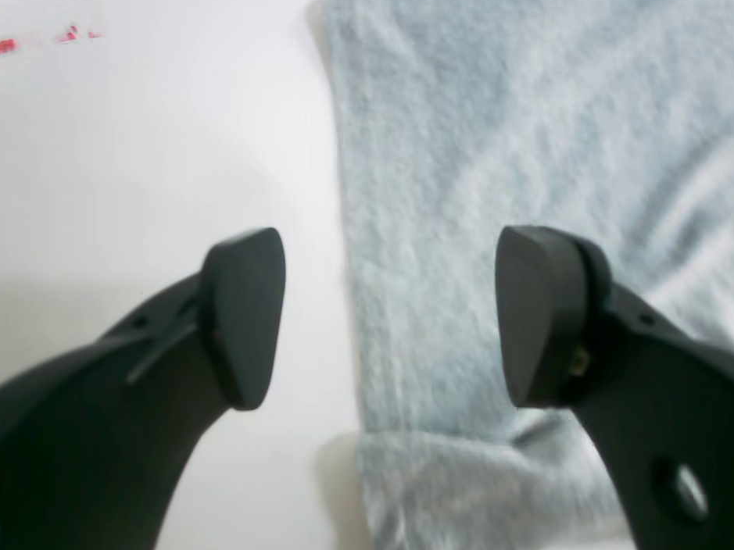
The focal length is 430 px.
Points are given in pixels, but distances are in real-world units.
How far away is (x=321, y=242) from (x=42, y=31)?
0.200 m

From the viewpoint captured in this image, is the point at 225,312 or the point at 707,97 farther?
the point at 707,97

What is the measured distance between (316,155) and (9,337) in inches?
7.69

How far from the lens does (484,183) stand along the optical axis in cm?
22.5

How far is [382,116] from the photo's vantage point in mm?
230

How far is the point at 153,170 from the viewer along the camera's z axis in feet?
0.793

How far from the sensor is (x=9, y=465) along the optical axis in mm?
54

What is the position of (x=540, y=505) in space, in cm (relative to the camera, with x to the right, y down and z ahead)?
(8.7, 11.6, 20.4)

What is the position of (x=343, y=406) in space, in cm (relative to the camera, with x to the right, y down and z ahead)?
(-1.2, 6.9, 22.4)

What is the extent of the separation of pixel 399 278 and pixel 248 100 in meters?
0.127

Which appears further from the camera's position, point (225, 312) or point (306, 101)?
point (306, 101)

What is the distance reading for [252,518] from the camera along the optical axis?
0.748 ft

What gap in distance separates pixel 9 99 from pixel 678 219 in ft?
1.237

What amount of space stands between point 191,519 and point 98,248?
15.5 cm

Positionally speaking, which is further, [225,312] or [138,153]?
[138,153]

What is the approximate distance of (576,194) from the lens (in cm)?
22.1

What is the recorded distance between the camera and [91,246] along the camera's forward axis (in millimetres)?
245

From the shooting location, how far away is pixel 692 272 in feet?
0.698

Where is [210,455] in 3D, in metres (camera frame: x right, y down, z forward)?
(-0.082, 0.096, 0.231)

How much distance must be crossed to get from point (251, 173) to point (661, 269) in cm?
22.7

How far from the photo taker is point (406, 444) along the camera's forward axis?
221 mm
